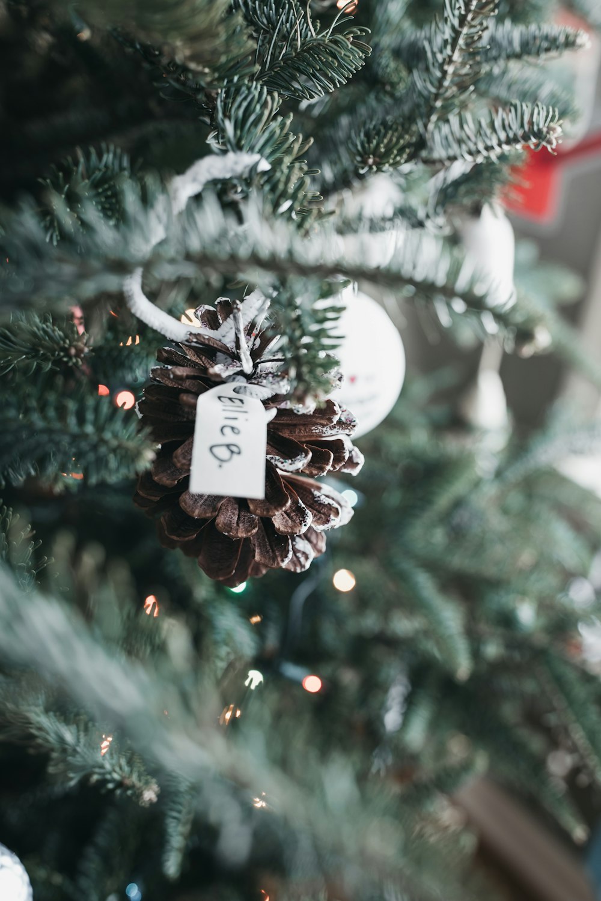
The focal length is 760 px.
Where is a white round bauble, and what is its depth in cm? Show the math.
Position in the image: (368, 361)
Edges: (360, 291), (371, 428)
Size in the image = sqrt((371 - 360)**2 + (428 - 291)**2) = 137 px
Actual size ~ 5.4 cm
Depth = focal length * actual size / size in the image = 760 * 5.4 / 137 = 30.0 cm
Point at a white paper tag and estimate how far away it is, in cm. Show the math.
Position in the image: (229, 444)
Edges: (229, 384), (229, 497)
Size in the image = 497 - 384 = 113 px
Actual size ~ 3.3 cm
Depth = focal length * actual size / size in the image = 760 * 3.3 / 113 = 22.2 cm
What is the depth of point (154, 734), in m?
0.211
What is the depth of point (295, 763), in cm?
27.4
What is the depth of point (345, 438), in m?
0.250
